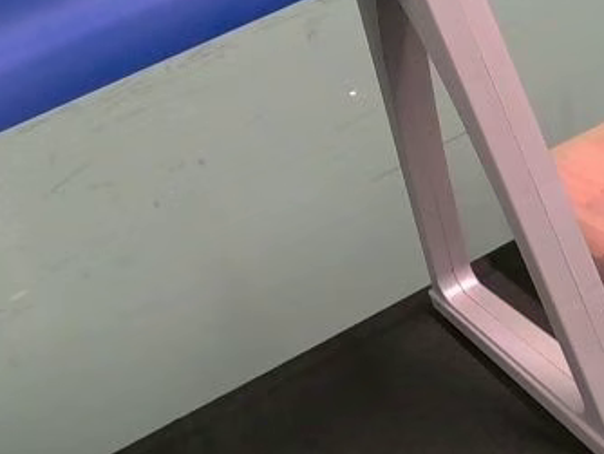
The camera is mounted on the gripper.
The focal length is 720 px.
Prompt: nearer the camera? the surface at (237, 409) or the surface at (579, 66)
Response: That would be the surface at (237, 409).

Prompt: Compute the depth of the surface at (331, 22) in camera coordinates. Give it in cm. No need to be exact.
Response: 63cm from the camera.

Prompt: Estimate the distance between the camera and the surface at (60, 380). Give it in cm. No need to be exact.
Response: Estimated at 68cm.

